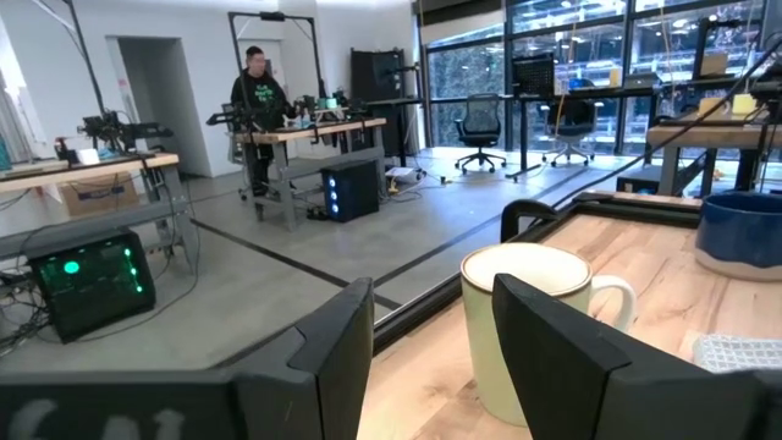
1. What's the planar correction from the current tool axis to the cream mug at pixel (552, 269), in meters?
0.104 to the right; 0.074 down
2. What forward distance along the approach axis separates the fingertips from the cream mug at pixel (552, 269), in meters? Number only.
0.162
